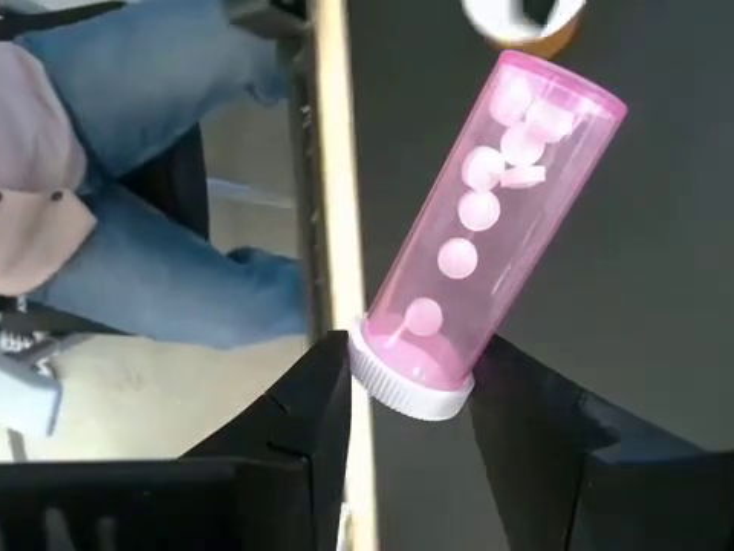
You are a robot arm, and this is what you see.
larger camera distance the surface at [415, 95] or the surface at [431, 346]: The surface at [415, 95]
the surface at [3, 143] farther than the surface at [563, 293] by: 16.9 centimeters
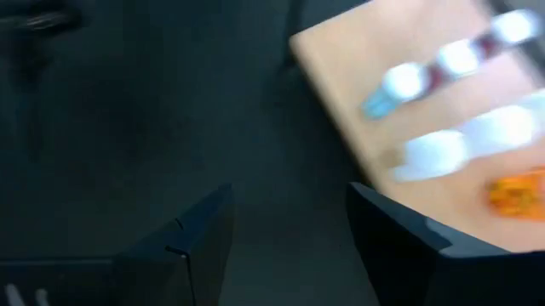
larger camera distance the surface at [263, 58] or the surface at [60, 278]: The surface at [263, 58]
